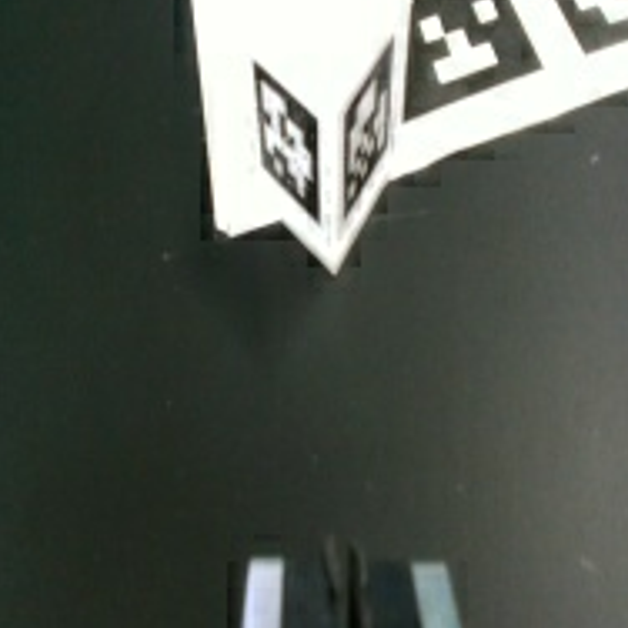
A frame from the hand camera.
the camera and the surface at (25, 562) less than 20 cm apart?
yes
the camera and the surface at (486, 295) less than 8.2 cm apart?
no
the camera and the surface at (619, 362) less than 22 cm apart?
yes
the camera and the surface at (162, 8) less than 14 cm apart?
no
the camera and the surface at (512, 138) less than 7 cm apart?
no
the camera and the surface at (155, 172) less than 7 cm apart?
no
